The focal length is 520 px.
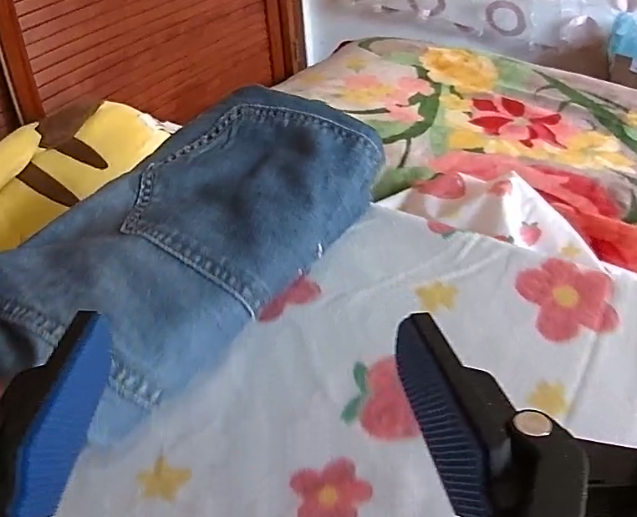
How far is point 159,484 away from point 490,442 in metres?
0.200

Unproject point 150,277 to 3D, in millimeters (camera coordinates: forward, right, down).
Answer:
(275, -90, 11)

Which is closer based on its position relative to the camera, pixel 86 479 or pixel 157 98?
pixel 86 479

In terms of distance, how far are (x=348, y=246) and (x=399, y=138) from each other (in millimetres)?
638

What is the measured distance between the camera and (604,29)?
1.527 meters

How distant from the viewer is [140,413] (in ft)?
0.839

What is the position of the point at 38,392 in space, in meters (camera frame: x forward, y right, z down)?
(0.085, -0.050, 0.026)

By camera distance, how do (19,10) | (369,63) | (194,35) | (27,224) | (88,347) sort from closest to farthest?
(88,347), (27,224), (19,10), (194,35), (369,63)

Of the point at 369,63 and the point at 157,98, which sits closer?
the point at 157,98

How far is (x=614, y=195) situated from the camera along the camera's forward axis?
81.1 cm

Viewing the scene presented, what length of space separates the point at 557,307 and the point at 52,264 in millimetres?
301

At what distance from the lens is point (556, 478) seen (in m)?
0.071

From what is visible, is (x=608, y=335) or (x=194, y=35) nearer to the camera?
(x=608, y=335)

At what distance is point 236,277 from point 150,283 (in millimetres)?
49

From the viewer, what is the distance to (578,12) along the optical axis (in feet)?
5.052

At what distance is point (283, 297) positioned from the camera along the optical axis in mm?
325

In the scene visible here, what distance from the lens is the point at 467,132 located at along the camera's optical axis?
3.231ft

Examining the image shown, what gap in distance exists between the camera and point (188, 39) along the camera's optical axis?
3.137 ft

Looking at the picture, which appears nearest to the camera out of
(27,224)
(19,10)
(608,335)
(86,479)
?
(86,479)

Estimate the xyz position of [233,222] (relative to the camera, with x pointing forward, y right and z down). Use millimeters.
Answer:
(314, -51, -21)

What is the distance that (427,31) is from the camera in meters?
1.878

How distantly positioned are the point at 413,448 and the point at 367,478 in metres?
0.027

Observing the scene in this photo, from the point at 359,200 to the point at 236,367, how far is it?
0.489 feet
